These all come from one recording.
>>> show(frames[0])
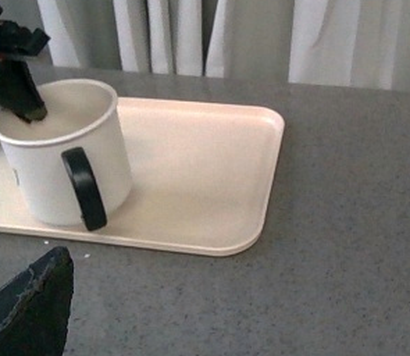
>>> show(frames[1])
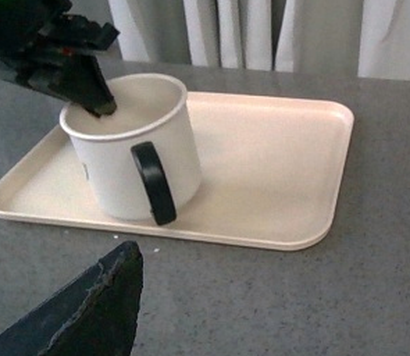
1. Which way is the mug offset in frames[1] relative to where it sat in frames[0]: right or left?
Right
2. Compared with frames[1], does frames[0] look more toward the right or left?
Right
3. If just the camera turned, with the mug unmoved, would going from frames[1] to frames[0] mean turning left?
No
